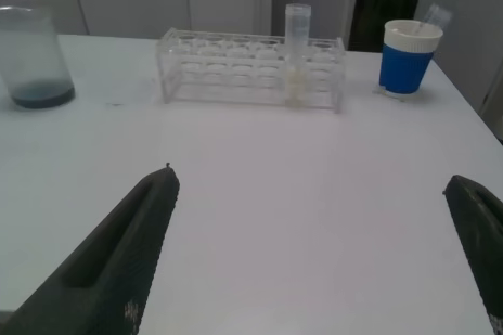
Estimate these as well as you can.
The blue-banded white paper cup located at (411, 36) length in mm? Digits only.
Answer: 102
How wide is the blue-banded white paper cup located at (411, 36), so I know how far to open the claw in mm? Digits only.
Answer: 62
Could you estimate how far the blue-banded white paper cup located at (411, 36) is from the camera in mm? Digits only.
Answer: 452
